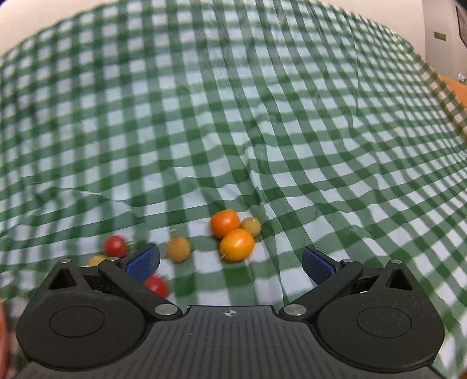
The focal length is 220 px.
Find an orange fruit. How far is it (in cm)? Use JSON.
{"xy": [235, 246], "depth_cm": 23.3}
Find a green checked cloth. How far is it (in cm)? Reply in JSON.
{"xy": [145, 117], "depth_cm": 40.4}
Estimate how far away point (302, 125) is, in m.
0.415
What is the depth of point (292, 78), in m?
0.456
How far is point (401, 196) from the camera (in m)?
0.301
